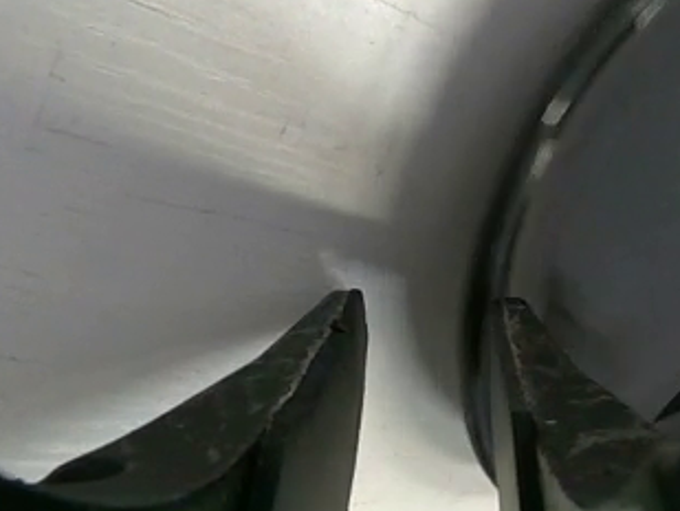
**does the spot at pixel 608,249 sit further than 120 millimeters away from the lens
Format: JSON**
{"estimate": true}

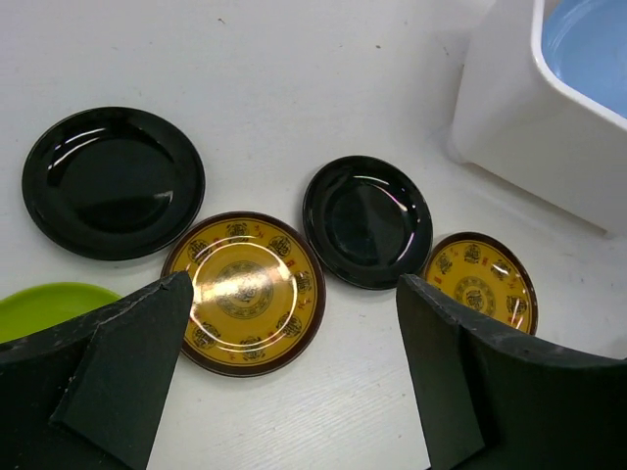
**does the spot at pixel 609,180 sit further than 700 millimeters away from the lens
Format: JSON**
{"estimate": false}

